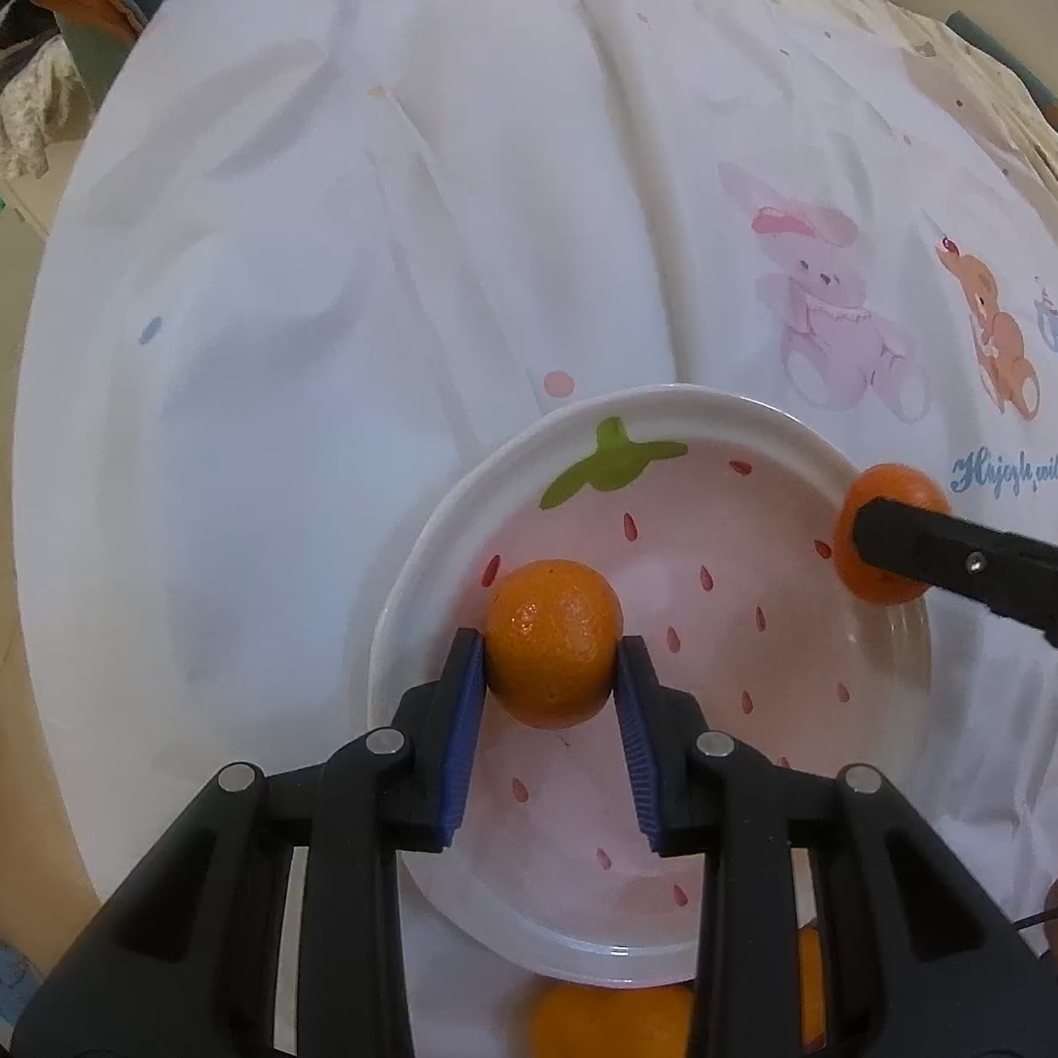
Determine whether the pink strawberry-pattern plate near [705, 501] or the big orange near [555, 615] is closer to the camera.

big orange

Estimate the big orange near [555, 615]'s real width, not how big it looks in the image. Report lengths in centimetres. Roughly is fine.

3

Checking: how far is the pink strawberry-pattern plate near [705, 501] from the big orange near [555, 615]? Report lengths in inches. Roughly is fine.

3

